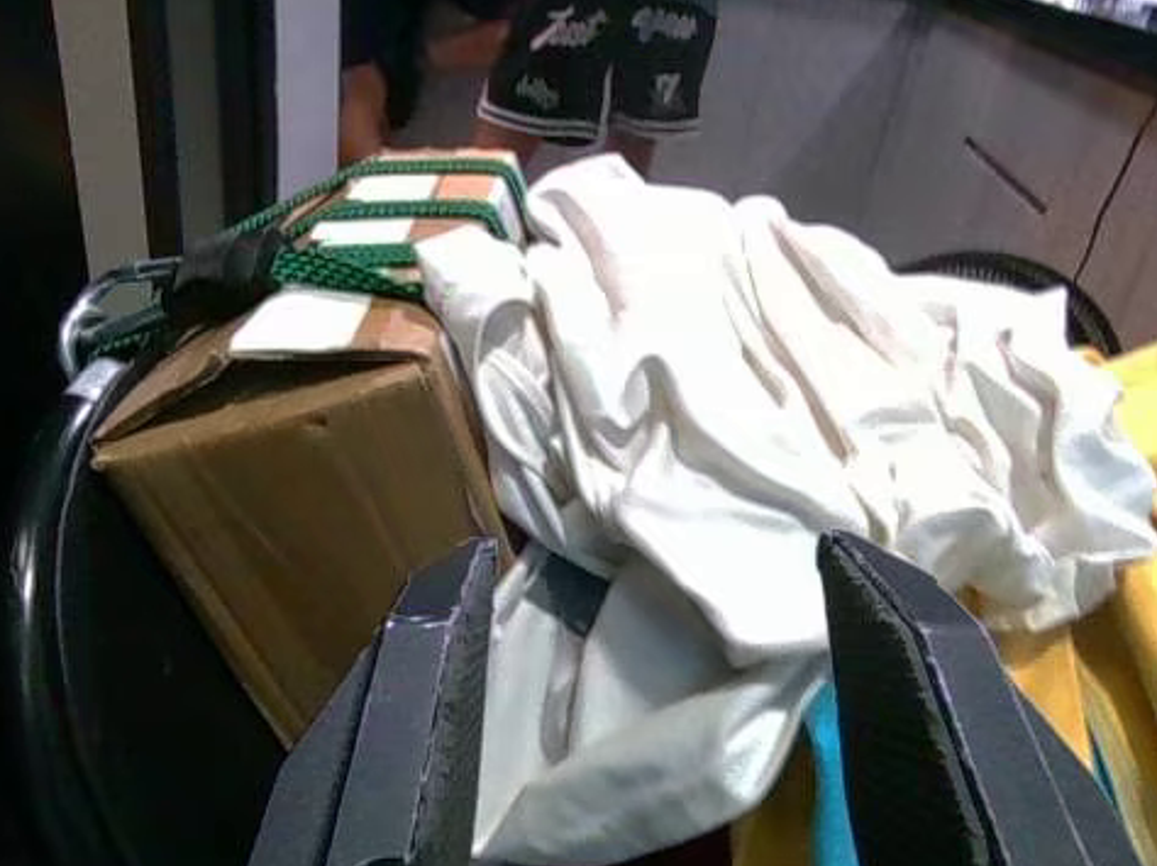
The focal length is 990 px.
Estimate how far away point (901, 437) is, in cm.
25.7
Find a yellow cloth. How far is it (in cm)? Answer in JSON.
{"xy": [1143, 674], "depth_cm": 24.4}
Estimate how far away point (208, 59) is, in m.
0.915
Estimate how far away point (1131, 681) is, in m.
0.248
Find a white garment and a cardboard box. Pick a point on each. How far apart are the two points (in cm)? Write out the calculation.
White garment: pixel (713, 386), depth ≈ 26.7 cm
Cardboard box: pixel (296, 459), depth ≈ 28.0 cm
Offset across the image ≈ 11.8 cm
Depth offset = 28.0 - 26.7 = 1.3 cm
Distance = sqrt(offset across the image^2 + depth offset^2) = sqrt(11.8^2 + 1.3^2) = 11.9 cm
